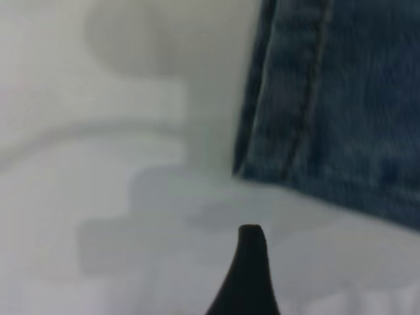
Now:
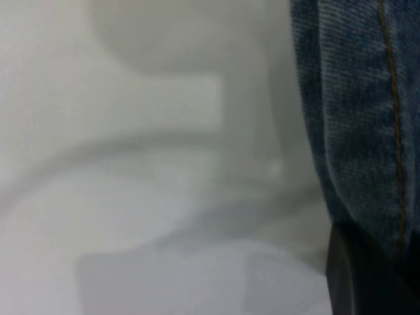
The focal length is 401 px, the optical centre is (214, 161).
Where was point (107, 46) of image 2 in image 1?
out of view
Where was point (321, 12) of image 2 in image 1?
out of view
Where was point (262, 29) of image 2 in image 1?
out of view
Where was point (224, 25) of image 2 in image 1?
out of view
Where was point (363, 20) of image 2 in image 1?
out of view
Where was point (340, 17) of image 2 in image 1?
out of view
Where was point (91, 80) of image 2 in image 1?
out of view
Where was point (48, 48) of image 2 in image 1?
out of view
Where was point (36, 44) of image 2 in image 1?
out of view
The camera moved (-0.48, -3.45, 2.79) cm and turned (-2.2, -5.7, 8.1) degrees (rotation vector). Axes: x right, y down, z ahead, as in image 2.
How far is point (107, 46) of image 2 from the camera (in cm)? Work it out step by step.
Same point in image 1: out of view, so can't triangulate
Depth by eye ≈ 10.4 cm
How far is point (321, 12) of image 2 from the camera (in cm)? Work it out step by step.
Same point in image 1: out of view, so can't triangulate
Depth by eye ≈ 10.4 cm
